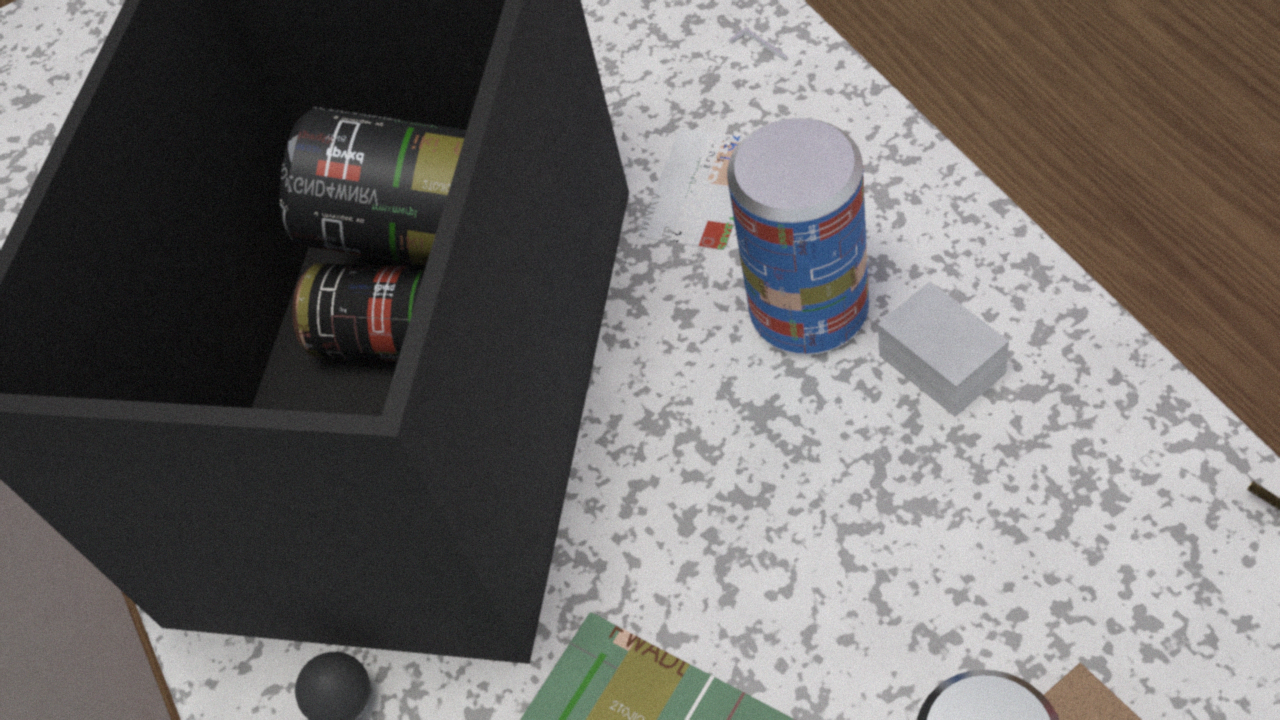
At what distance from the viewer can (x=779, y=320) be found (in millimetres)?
751

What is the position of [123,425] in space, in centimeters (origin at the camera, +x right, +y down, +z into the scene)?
(-19.8, 2.5, 55.0)

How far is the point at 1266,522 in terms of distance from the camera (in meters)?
0.682

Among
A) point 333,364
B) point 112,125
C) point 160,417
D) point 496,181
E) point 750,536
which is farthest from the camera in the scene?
point 333,364

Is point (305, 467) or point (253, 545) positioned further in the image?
point (253, 545)

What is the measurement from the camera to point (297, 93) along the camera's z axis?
2.690 ft

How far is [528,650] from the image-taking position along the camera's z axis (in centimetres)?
69.8

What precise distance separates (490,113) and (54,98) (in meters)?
0.521

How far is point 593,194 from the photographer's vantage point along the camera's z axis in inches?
30.63

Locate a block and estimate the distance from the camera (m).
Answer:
(943, 348), 0.729 m

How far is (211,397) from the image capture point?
767mm

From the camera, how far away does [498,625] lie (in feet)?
2.179

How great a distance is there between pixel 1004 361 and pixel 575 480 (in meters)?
0.231

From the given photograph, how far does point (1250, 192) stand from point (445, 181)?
120.4 centimetres

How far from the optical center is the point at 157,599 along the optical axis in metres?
0.709

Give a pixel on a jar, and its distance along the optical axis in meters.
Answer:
[367,184], 0.732 meters

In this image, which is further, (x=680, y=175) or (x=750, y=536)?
(x=680, y=175)

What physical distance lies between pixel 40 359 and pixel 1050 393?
0.487 meters

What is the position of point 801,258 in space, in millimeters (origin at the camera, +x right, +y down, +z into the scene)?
(79, -50, 701)
